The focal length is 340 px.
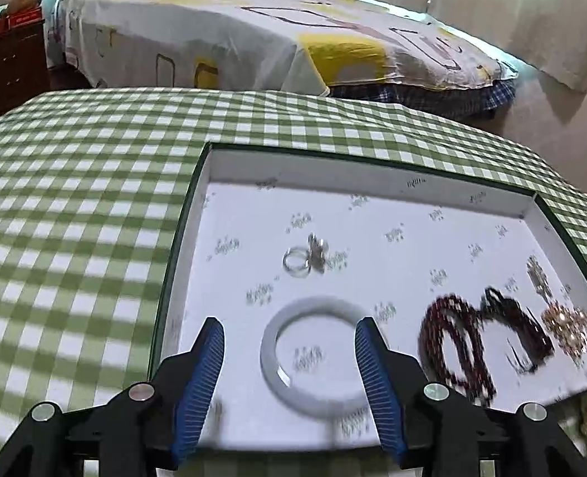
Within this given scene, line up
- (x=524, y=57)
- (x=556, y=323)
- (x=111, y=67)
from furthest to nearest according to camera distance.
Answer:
(x=524, y=57)
(x=111, y=67)
(x=556, y=323)

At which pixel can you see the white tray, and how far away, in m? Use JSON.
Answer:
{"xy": [564, 239], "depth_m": 0.252}

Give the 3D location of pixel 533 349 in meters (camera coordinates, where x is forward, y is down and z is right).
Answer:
(0.188, 0.077, 0.168)

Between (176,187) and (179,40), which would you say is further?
(179,40)

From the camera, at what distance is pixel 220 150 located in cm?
25.1

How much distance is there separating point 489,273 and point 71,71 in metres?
2.30

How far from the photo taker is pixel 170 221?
9.08 inches

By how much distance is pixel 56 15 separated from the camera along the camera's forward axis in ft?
4.31

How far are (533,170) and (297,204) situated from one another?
0.48 metres

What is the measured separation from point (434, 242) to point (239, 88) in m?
0.45

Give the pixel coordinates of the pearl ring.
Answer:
(304,257)

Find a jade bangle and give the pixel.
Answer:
(318, 354)

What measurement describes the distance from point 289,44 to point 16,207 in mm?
422

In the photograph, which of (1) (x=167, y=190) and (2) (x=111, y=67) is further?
(2) (x=111, y=67)

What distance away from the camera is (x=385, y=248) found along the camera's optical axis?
0.798 feet

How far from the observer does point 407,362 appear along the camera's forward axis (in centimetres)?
8.9

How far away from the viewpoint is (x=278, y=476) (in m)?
0.13

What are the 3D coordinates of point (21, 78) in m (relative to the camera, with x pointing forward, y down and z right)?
(1.285, -0.883, -1.485)

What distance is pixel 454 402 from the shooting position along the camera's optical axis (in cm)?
7.0

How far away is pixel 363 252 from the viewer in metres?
0.24
